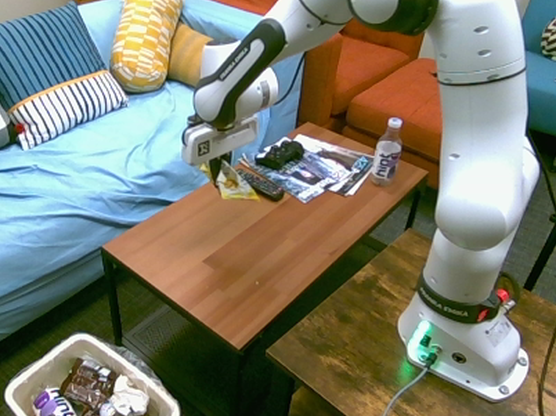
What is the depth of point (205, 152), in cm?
119.0
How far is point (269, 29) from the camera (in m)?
0.891
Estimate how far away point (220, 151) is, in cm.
121.9
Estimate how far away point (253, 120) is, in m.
1.239
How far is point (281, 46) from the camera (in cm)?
89.3
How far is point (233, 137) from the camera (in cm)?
122.6
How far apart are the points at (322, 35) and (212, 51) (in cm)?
26.7
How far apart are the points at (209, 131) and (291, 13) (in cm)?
36.0
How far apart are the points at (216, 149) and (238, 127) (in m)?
0.074
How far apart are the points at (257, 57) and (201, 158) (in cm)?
32.8
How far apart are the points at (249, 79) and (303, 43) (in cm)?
10.9
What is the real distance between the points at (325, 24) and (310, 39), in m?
0.036
